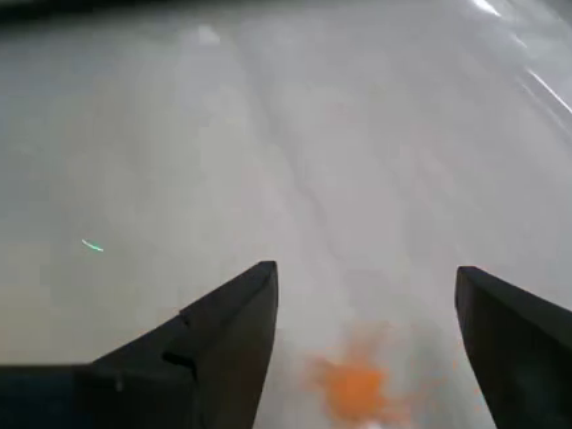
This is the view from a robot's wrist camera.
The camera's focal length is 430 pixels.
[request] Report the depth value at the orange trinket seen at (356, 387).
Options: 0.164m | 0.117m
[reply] 0.117m
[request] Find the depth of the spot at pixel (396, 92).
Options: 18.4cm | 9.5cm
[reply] 18.4cm
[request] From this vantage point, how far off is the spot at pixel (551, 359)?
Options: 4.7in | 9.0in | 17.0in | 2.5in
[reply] 2.5in
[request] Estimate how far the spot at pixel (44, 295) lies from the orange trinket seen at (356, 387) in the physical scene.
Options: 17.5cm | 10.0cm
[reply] 10.0cm
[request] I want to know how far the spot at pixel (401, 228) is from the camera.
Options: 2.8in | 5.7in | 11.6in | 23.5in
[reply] 5.7in
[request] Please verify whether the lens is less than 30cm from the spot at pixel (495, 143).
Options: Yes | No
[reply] Yes
